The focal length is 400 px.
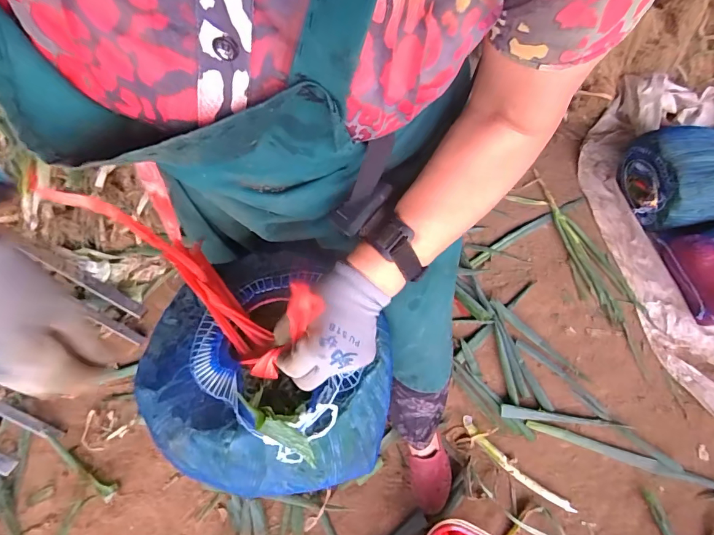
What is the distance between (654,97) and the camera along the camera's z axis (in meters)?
1.42

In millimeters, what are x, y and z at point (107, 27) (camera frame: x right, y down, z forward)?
(-114, -111, 199)

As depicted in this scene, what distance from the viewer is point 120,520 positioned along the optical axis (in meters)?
0.95

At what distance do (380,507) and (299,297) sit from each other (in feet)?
2.61

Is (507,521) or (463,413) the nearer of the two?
(507,521)

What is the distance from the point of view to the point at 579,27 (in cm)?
22.3

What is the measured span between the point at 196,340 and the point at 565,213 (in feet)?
4.13

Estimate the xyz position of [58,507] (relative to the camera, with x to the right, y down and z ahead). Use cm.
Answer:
(-66.4, 54.2, 98.0)

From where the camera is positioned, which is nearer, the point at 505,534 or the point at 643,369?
the point at 505,534

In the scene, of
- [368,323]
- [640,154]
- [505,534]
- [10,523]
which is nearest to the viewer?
[368,323]

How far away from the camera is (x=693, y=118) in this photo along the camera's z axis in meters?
1.36

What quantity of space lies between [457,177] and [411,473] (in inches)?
31.64

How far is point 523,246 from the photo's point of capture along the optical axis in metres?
1.27

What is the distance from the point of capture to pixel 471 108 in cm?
36.3

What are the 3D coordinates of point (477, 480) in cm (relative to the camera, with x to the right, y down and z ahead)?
(28.0, 48.6, 89.3)

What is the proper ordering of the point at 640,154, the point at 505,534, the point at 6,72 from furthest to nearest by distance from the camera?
1. the point at 640,154
2. the point at 505,534
3. the point at 6,72

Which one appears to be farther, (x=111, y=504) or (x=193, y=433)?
(x=111, y=504)

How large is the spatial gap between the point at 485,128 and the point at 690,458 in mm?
1039

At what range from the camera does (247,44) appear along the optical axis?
0.672 feet

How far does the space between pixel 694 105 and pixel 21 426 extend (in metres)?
2.29

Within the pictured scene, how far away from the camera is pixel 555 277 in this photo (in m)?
1.22

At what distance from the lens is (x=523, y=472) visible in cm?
89.1

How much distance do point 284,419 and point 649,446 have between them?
38.55 inches
